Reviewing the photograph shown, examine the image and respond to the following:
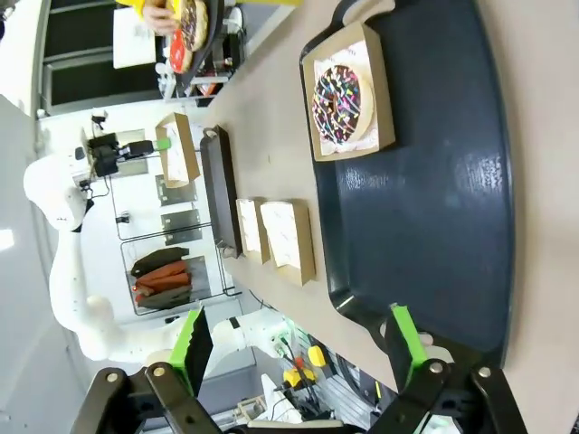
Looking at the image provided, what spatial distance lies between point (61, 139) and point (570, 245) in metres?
4.73

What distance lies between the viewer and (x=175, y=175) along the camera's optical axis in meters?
0.63

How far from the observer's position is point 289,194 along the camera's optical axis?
0.61m

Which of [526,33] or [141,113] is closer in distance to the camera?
[526,33]

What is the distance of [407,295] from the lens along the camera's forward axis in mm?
366

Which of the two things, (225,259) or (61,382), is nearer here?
(225,259)

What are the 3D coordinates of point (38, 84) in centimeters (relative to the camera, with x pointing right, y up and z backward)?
(-339.7, 189.1, -319.6)

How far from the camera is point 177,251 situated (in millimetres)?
4227

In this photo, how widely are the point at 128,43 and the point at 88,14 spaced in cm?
199.9

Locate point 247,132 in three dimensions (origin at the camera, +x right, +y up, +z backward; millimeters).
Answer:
(-100, 214, -739)

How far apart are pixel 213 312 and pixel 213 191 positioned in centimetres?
383.0

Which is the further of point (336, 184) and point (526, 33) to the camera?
point (336, 184)

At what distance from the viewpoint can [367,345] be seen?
0.46m

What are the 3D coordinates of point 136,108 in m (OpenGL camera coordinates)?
(-2.077, 1.572, -3.903)

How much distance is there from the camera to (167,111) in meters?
4.09

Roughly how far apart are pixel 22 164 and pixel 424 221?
4167 millimetres

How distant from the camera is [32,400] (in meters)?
2.02

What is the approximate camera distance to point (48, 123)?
3363mm

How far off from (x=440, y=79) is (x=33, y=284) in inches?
158.25

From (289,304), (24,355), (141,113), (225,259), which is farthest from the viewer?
(141,113)

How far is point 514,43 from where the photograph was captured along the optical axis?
7.52 inches

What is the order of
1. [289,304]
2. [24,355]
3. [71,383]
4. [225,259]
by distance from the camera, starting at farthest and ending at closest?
[71,383] → [24,355] → [225,259] → [289,304]

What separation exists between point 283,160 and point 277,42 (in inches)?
8.73
